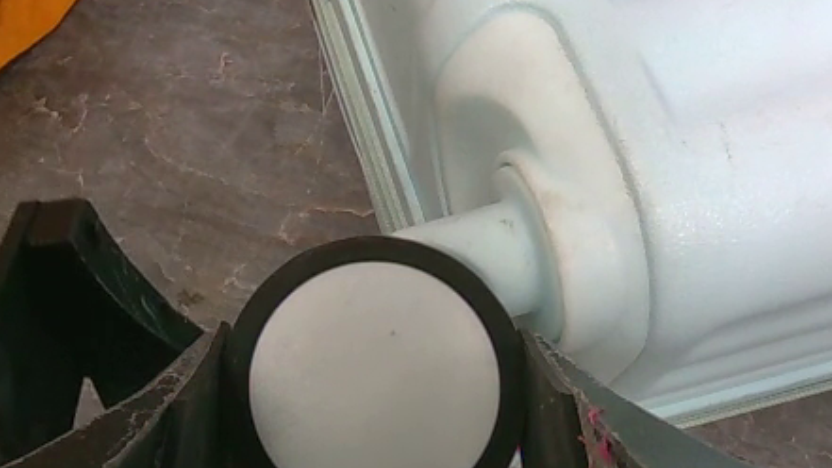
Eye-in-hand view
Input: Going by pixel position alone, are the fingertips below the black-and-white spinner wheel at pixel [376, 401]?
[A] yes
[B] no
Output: [B]
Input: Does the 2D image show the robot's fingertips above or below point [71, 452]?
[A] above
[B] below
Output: [A]
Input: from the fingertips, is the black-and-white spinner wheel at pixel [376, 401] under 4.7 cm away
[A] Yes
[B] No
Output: [A]
